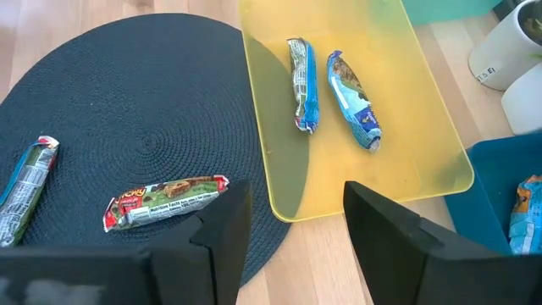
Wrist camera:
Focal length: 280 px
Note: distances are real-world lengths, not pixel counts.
What's the straight distance from the point at 497,43 over to the point at 412,52? No need to be exact. Reply in plain English.
Answer:
Going straight from the point at 497,43 to the point at 412,52 covers 0.11 metres.
What's the straight distance from the point at 423,239 over to the point at 52,235? No need to be exact. Reply in plain English.
Answer:
Going straight from the point at 423,239 to the point at 52,235 covers 0.35 metres.
What's the straight distance from the point at 369,196 over to the point at 116,103? No need to be exact. Reply in plain English.
Answer:
Going straight from the point at 369,196 to the point at 116,103 covers 0.34 metres.
